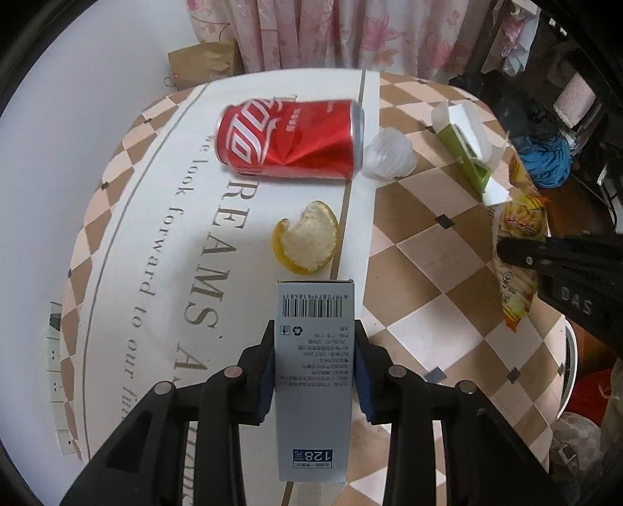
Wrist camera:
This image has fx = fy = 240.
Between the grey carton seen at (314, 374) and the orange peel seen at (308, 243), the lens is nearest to the grey carton.
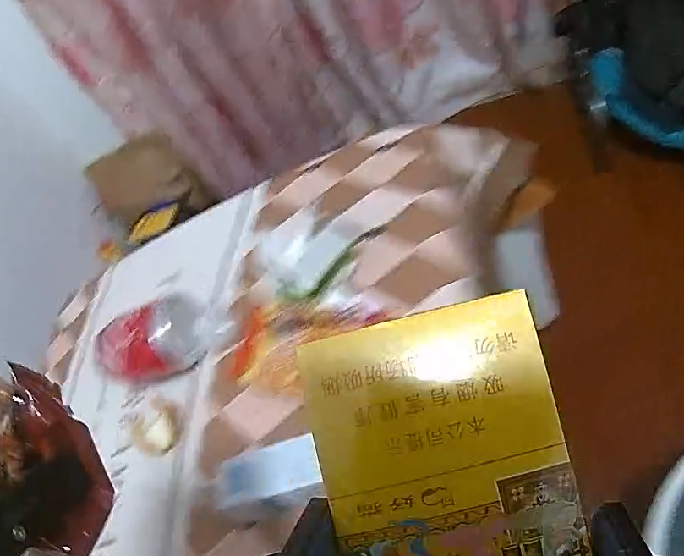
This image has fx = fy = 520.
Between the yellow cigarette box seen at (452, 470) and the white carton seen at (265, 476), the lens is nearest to the yellow cigarette box.
